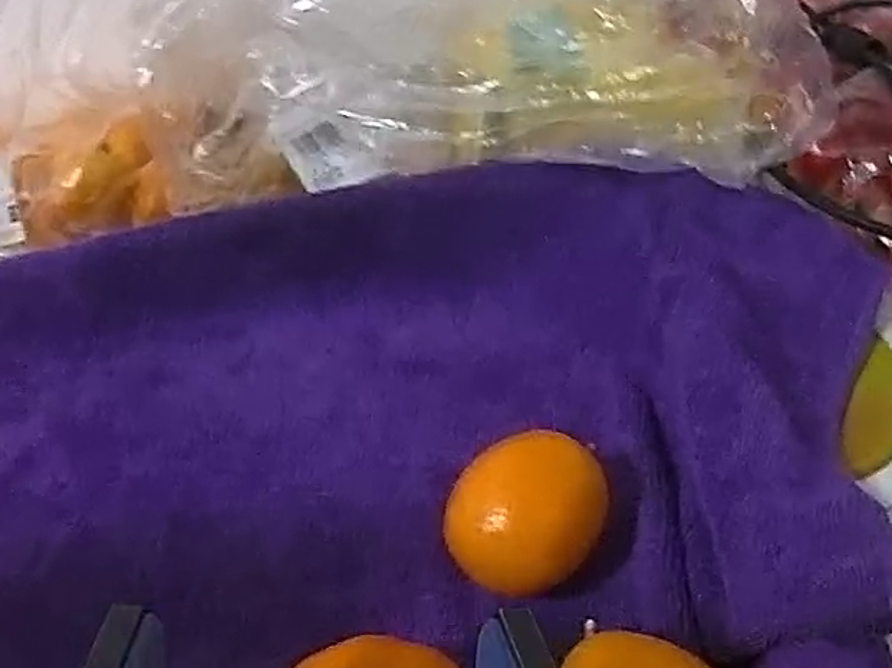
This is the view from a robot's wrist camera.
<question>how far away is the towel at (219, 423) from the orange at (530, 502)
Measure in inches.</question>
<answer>about 4.3 inches</answer>
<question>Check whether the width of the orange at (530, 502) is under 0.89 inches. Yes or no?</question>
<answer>no</answer>
